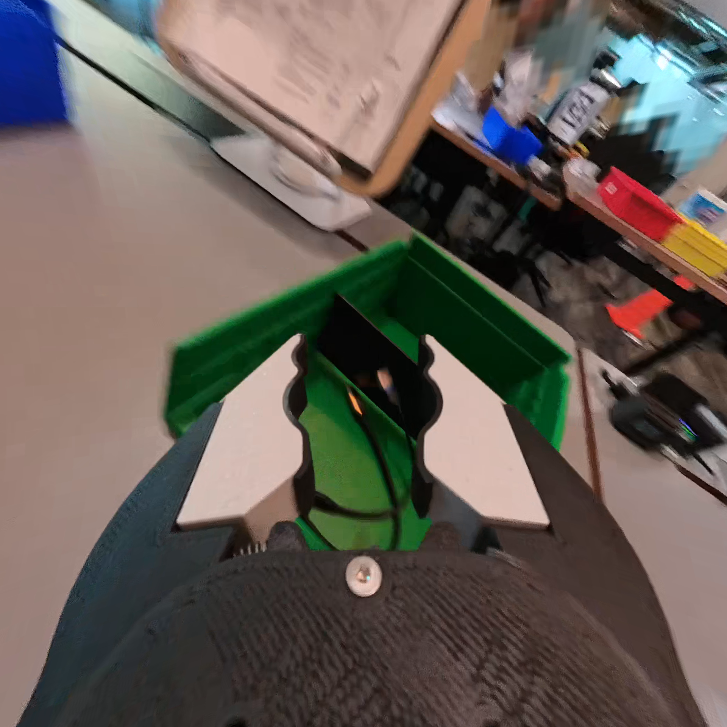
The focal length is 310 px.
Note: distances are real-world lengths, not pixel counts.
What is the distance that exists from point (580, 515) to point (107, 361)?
29.8 centimetres

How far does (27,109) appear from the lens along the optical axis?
0.335 m

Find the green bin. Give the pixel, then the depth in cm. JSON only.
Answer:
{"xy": [472, 322], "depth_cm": 34.8}

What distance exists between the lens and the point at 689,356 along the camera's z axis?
3.059 meters

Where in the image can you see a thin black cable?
[386, 472]

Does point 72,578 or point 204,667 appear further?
point 72,578

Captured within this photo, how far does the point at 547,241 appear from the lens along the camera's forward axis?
1.785 meters

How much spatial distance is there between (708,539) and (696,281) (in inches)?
55.81

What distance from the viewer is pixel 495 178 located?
140.3cm

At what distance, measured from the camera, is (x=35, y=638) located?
0.488 ft

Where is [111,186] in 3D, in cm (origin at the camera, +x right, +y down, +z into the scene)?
(-28.2, -19.8, 34.1)

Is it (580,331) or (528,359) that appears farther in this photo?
(580,331)

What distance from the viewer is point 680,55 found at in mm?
4405

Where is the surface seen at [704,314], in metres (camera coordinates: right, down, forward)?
(1.576, -0.226, 1.408)

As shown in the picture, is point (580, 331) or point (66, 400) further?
point (580, 331)

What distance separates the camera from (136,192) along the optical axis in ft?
1.153

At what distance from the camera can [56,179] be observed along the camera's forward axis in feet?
1.038

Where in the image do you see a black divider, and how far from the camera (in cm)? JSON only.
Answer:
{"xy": [370, 342], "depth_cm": 26.1}

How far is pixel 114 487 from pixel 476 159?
1755 millimetres

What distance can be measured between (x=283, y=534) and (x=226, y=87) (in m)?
0.476
